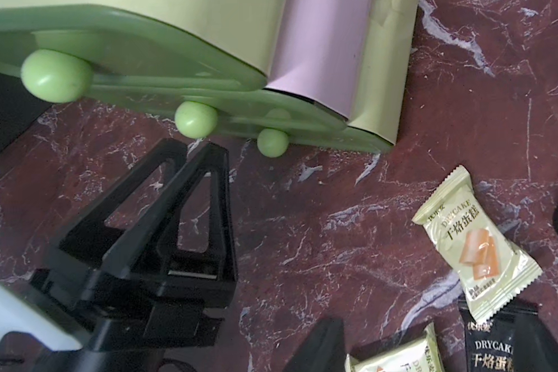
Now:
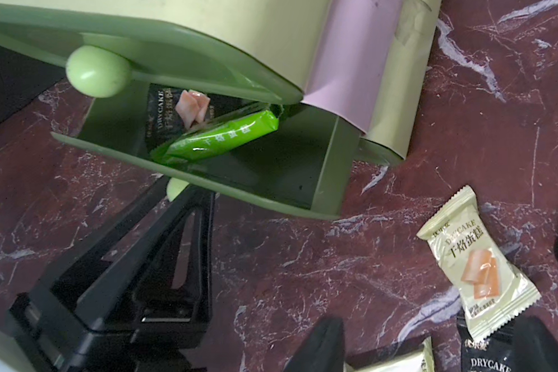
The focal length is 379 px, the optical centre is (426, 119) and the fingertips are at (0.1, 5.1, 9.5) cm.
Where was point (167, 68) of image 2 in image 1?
[130, 68]
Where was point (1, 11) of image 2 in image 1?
out of view
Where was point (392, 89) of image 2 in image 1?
[373, 72]
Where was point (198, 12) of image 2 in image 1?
out of view
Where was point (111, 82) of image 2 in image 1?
[70, 85]
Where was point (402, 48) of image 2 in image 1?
[380, 29]
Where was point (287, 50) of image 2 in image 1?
[240, 30]
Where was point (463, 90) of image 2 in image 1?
[451, 68]
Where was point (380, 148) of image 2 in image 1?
[366, 135]
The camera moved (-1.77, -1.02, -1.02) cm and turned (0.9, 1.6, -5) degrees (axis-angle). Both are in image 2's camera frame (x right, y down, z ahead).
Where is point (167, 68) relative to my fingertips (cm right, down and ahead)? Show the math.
In image 1: (130, 68)
Lens distortion: small
Corrected for the turn = (130, 68) rotated by (-0.9, -1.6, 5) degrees = (119, 46)
Disparity in x = 119 − 167 = -48 px
Pixels from centre = 119 − 426 = -307 px
Depth = (focal length × move right − pixels from centre × move ahead) ÷ disparity = (379 × (-1.77) − (-307) × (-1.02)) ÷ (-48) = (-670.83 − 313.14) ÷ (-48) = -983.97 ÷ (-48) = 20.5 cm
Right of the camera ≈ -14.0 cm
Down from the camera ≈ -2.6 cm
From the fingertips = (right, down, depth) − fingertips = (-14.0, -2.6, 20.5) − (0.1, 5.1, 9.5) = (-14.1, -7.7, 11.0) cm
Would the fingertips close on that exact spot? no
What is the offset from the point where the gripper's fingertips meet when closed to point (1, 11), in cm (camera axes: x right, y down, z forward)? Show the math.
In image 1: out of view, so can't triangulate
Depth by eye ≈ 15.8 cm
Right of the camera ≈ -17.8 cm
Down from the camera ≈ -4.2 cm
From the fingertips = (right, down, depth) − fingertips = (-17.8, -4.2, 15.8) − (0.1, 5.1, 9.5) = (-17.9, -9.3, 6.3) cm
Would the fingertips close on that exact spot? no
